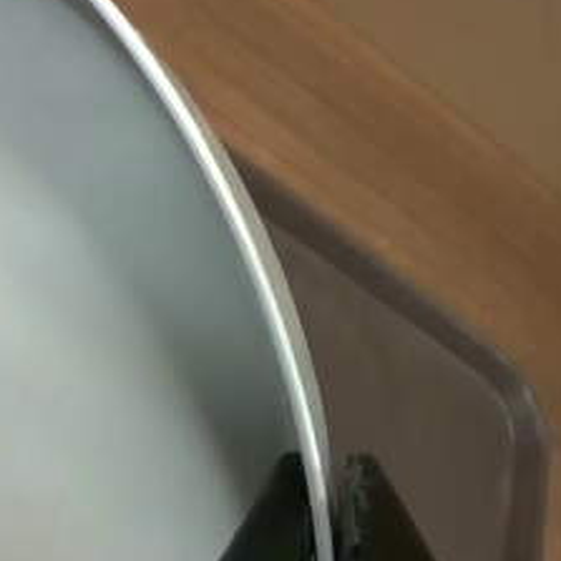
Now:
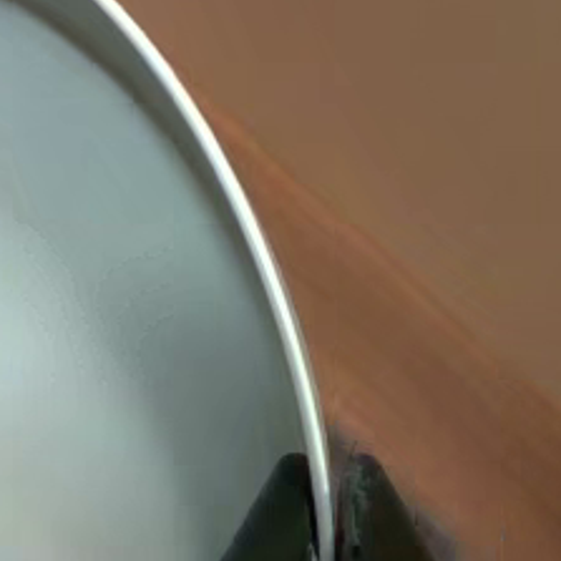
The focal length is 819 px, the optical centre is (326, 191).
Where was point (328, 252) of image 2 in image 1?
[368, 88]
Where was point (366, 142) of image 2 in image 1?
out of view
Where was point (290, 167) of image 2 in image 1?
[321, 0]
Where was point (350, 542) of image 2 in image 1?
on the gripper
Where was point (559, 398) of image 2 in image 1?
out of view
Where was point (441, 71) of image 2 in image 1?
out of view
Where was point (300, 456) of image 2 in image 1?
on the gripper
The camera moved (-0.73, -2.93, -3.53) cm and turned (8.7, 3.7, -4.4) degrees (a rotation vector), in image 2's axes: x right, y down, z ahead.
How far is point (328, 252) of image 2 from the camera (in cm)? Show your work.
Match in image 1: (368, 88)
Lens distortion: small
Without the rotation = (368, 88) rotated by (-8.7, -3.7, 4.4) degrees = (318, 214)
Parallax in y = 214 - 252 = -38 px
Pixels from centre = 214 - 191 = 23 px
Depth = (focal length * move down - pixels from centre * move ahead) / parallax = (819 * (-2.93) - 23 * (-3.53)) / (-38) = (-2399.67 - (-81.19)) / (-38) = -2318.48 / (-38) = 61.0 cm
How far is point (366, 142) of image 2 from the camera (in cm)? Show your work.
Match in image 1: out of view, so can't triangulate
Depth by eye ≈ 61.3 cm
